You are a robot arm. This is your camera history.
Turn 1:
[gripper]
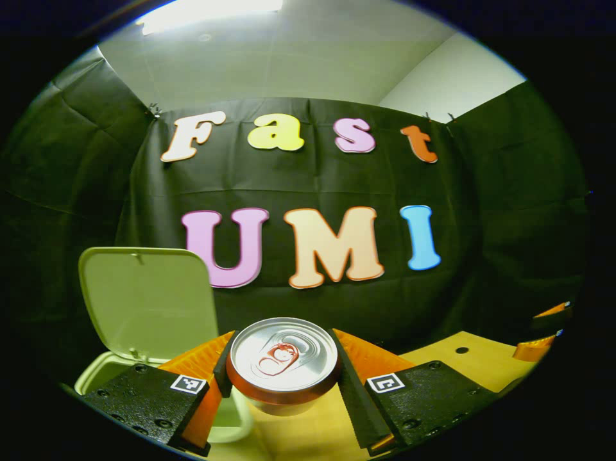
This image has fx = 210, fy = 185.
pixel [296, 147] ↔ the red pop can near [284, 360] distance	787 mm
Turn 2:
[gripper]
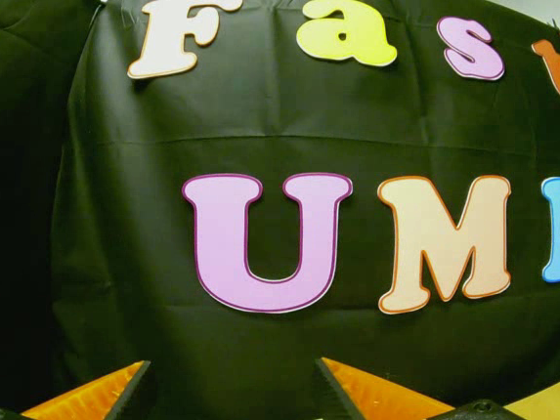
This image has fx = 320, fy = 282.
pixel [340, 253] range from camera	563 mm
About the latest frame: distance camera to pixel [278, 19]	580 mm
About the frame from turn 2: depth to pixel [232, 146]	564 mm
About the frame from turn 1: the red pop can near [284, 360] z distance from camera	88 mm
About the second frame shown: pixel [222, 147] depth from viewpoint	565 mm
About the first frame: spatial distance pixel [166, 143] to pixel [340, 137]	764 mm
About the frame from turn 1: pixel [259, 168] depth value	689 mm
